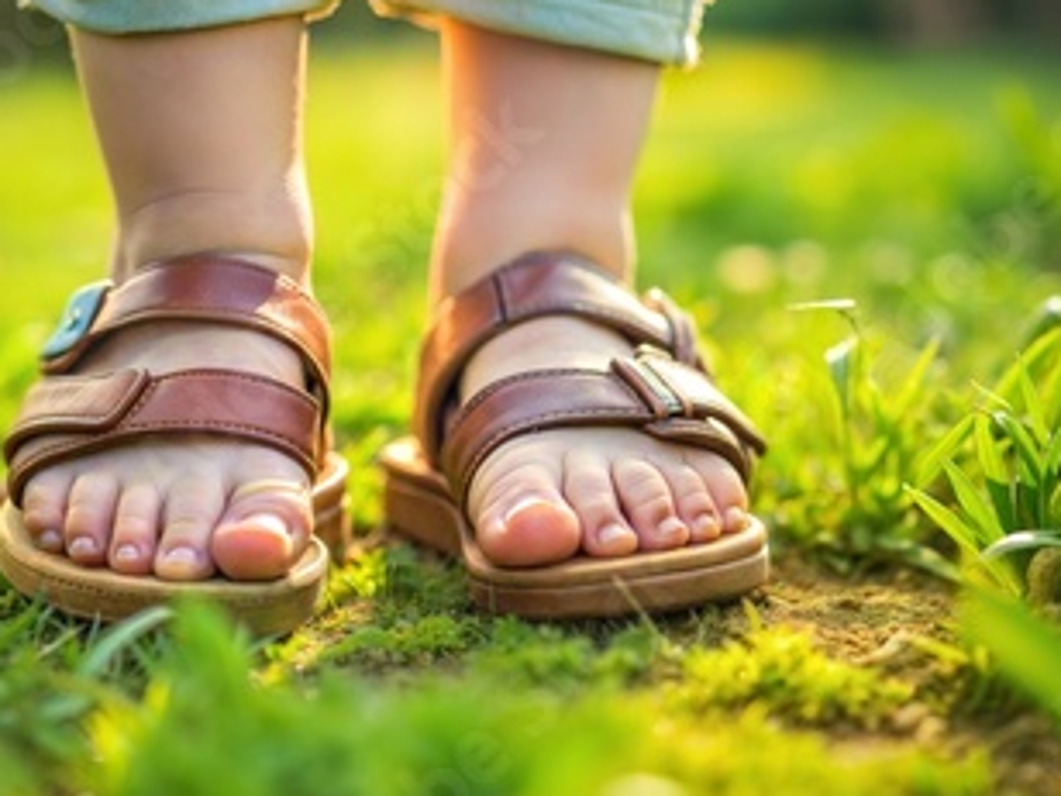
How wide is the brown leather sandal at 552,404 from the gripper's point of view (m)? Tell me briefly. Best guess: 0.076 meters.
